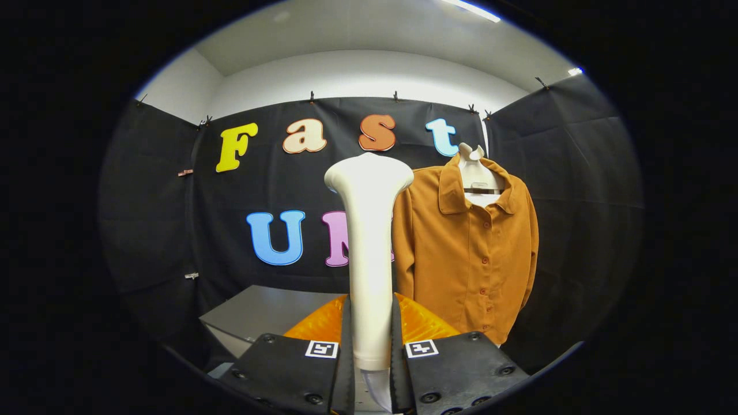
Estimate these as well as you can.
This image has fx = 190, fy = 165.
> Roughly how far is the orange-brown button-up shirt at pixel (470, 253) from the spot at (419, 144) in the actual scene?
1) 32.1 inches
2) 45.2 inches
1
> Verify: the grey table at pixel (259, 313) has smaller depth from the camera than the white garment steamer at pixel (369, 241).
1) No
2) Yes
1
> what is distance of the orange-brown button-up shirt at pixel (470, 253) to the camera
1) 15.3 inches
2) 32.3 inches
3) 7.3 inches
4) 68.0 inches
1
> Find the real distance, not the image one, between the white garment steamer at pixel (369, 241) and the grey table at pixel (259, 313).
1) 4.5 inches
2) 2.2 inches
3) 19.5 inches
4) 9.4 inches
3
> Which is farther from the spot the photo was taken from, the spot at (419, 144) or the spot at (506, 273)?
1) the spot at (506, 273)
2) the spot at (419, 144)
2
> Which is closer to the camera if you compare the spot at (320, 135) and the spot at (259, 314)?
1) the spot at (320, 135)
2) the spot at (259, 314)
2
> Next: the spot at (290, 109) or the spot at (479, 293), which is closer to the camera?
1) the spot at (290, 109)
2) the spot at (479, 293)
2
